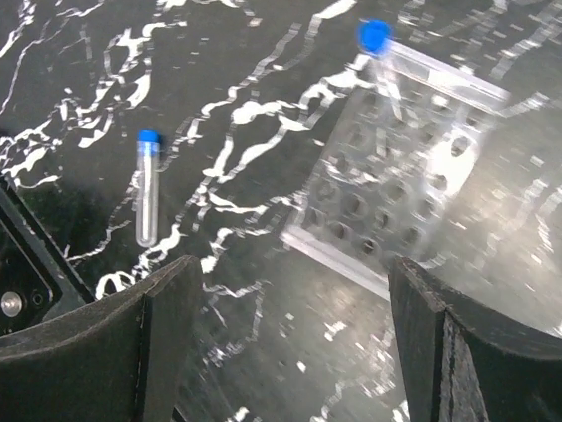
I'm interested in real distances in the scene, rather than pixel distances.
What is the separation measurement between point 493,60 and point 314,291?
0.609ft

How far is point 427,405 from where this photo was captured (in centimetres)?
9.9

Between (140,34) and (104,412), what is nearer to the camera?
(104,412)

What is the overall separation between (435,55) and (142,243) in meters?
0.241

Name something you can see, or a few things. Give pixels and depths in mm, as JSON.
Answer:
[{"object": "blue-capped tube", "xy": [374, 39], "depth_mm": 196}, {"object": "table", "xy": [231, 230], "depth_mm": 310}]

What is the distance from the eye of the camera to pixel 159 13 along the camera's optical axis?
33.0cm

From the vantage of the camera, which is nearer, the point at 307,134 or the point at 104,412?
the point at 104,412

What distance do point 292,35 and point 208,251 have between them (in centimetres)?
16.2

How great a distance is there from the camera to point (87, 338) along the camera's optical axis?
80 millimetres

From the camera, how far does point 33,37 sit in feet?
1.200

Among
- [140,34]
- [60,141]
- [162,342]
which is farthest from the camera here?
[60,141]

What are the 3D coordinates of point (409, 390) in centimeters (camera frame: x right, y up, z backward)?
(3.6, -5.0, -11.6)

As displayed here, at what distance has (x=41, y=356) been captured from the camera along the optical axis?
6.7cm

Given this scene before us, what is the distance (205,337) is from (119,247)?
96mm

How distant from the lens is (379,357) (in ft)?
0.908

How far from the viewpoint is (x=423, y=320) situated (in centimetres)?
10.0

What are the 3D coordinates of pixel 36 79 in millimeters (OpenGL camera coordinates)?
(-197, 106, -364)

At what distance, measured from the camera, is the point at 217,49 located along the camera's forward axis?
1.033ft
